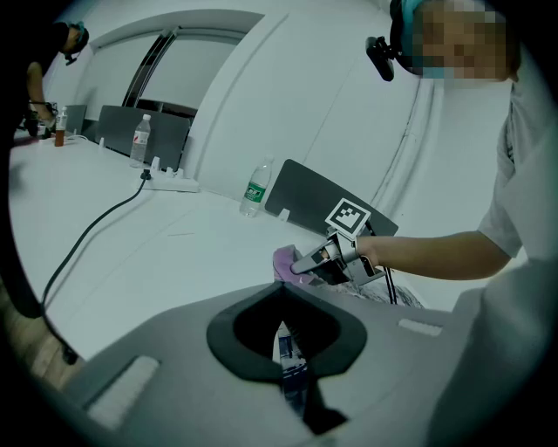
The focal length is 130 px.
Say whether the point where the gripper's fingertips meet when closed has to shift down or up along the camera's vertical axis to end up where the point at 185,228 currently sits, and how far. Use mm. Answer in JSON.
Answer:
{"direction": "up", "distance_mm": 35}

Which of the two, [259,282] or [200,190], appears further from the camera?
[200,190]

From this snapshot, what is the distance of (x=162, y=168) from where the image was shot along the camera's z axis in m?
0.44

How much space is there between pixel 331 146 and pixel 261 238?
1.874 feet

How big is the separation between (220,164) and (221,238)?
44.5 centimetres

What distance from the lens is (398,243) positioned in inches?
7.42

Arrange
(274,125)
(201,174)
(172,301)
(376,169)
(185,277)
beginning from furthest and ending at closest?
1. (376,169)
2. (201,174)
3. (274,125)
4. (185,277)
5. (172,301)

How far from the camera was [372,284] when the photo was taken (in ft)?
1.34

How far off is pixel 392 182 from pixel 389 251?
658 millimetres

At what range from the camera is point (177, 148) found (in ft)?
1.40

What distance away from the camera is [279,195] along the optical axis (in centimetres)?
54.4

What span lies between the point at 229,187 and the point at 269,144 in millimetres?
284

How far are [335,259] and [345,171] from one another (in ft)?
1.92

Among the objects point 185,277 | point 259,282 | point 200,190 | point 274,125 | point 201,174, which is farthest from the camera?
point 201,174

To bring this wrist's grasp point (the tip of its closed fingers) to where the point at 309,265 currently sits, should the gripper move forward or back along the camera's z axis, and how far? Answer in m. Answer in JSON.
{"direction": "forward", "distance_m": 0.139}

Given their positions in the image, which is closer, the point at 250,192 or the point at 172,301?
the point at 172,301

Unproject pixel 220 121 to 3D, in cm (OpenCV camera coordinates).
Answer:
(-28.5, -45.8, 49.4)

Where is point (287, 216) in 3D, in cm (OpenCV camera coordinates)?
(2.6, -1.4, 57.9)

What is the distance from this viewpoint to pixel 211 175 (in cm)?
58.5

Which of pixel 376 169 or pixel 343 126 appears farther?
pixel 376 169

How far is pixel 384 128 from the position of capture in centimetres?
56.1

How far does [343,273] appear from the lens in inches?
9.48

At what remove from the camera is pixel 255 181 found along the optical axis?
42.2 centimetres

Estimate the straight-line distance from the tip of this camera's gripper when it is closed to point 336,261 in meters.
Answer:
0.17

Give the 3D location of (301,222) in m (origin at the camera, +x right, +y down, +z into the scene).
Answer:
(0.092, 0.009, 0.605)

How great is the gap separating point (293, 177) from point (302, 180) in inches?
1.50

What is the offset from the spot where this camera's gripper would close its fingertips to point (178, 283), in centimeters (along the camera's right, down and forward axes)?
(-16.0, 4.0, 4.3)
